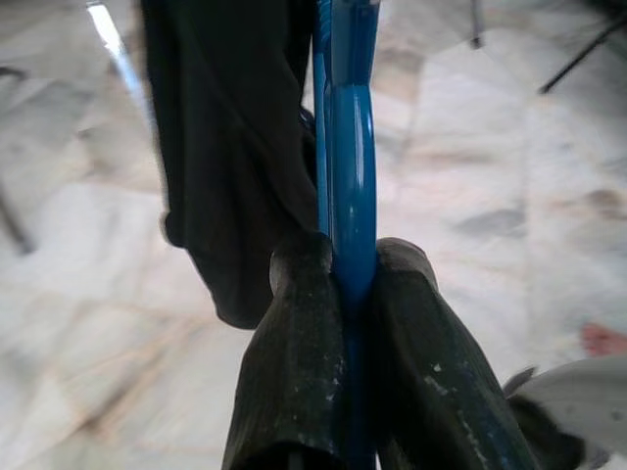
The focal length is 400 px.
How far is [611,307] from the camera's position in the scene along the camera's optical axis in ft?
2.78

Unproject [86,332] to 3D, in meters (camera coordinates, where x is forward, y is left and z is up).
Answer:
(0.785, 0.456, -0.194)

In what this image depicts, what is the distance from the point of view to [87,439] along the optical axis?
0.69 meters

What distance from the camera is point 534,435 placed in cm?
34.5

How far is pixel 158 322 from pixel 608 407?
2.409ft

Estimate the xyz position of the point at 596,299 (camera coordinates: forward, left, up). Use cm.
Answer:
(85.3, -60.3, -13.9)

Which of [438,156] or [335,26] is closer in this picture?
[335,26]

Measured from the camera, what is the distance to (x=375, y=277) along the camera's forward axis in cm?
7.5

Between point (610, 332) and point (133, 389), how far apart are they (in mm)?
960

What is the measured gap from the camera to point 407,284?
6.9cm

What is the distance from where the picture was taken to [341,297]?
0.07 m

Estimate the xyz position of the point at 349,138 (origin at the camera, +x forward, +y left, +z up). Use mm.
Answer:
(76, -6, 18)

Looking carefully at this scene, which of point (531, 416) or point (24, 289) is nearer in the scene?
point (531, 416)

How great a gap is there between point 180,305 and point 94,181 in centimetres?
39.1

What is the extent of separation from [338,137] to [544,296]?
927 millimetres

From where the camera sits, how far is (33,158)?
0.97 m

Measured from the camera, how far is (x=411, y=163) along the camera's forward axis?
3.331 feet

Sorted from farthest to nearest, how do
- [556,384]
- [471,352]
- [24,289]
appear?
[24,289] > [556,384] > [471,352]

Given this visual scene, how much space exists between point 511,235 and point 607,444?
66.9 centimetres

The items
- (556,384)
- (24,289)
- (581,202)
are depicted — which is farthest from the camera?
(581,202)

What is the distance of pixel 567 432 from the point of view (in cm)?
33.1

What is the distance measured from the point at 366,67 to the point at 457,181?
3.218 ft
